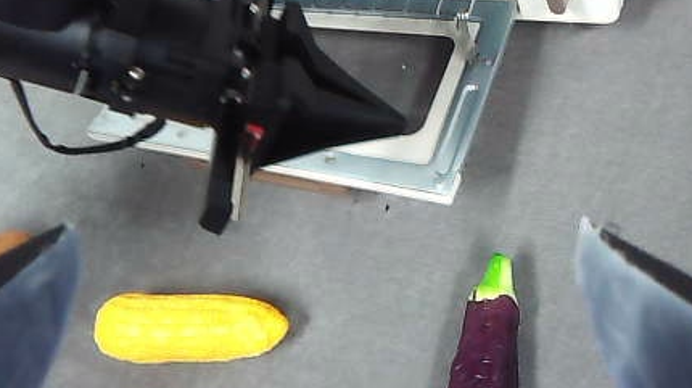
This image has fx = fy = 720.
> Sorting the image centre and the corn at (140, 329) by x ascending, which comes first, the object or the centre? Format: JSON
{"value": "the object"}
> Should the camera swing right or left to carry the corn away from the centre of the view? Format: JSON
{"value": "right"}
